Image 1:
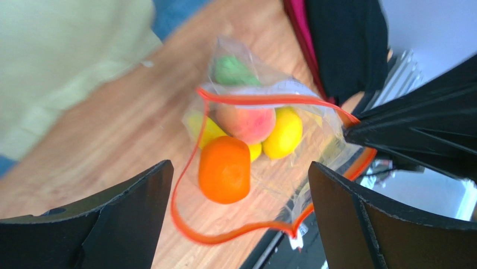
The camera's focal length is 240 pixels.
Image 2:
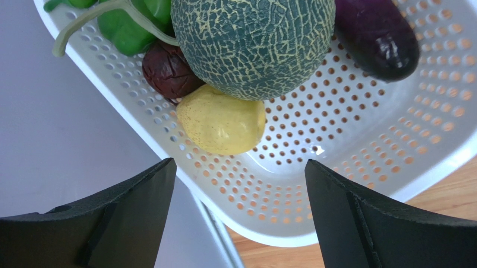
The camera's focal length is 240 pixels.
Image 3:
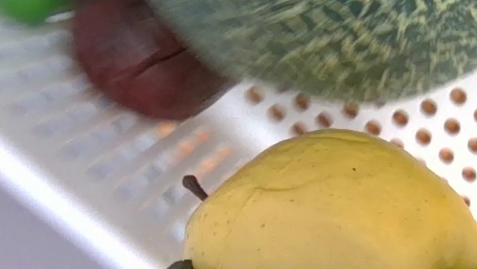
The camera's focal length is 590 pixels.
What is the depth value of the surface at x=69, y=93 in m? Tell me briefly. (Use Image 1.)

Roughly 0.244 m.

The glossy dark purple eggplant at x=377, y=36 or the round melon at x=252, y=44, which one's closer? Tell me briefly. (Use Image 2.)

The round melon is the nearer one.

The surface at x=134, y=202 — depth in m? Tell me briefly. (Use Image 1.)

The camera is 0.097 m from the surface at x=134, y=202.

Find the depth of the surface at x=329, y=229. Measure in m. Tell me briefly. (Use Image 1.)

Somewhere near 0.114 m.

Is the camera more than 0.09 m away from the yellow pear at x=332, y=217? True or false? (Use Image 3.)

True.

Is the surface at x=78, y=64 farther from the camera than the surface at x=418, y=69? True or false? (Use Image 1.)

False.

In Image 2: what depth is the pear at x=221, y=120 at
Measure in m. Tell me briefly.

0.207 m or so.

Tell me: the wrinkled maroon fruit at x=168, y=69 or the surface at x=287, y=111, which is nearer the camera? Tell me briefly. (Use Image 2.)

The wrinkled maroon fruit at x=168, y=69.

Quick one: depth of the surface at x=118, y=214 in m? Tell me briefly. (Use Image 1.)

Close to 0.084 m.

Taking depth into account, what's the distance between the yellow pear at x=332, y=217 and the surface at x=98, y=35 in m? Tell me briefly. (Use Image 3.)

The distance is about 0.117 m.

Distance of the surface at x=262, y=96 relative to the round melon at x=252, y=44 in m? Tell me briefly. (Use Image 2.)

0.048 m

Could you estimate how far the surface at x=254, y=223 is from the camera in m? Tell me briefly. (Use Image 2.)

Looks like 0.224 m.

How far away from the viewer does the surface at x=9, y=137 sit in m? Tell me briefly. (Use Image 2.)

The surface at x=9, y=137 sits about 0.198 m away.

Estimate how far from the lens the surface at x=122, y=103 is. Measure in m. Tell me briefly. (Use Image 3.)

Looks like 0.219 m.

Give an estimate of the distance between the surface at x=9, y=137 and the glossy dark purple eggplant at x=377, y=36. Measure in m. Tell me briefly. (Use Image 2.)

I get 0.308 m.

